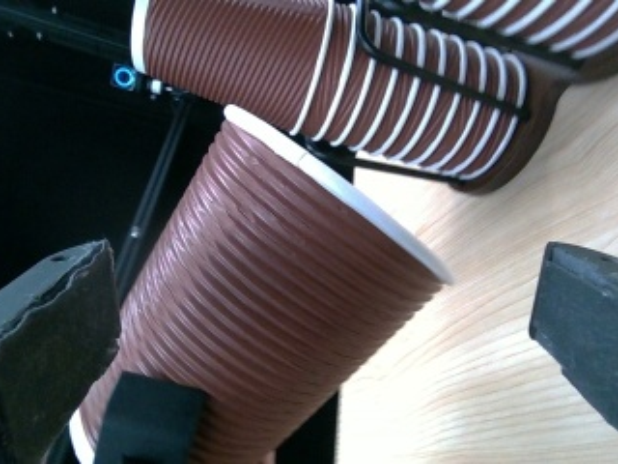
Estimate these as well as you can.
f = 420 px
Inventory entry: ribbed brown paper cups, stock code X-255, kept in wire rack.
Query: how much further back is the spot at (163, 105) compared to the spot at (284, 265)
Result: I'd say 123.1 centimeters.
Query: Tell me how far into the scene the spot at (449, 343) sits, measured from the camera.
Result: The camera is 30.1 centimeters from the spot at (449, 343).
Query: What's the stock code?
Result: The stock code is X-255.
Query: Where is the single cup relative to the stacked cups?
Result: Next to the stacks
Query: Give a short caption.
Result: A robot gripper close to a ribbed brown paper cup, with stacks of similar cups behind it.
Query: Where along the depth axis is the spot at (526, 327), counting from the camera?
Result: Somewhere near 23.7 centimeters.
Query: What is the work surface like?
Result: Light wood grain
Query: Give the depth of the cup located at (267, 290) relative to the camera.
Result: Approximately 10.4 centimeters.
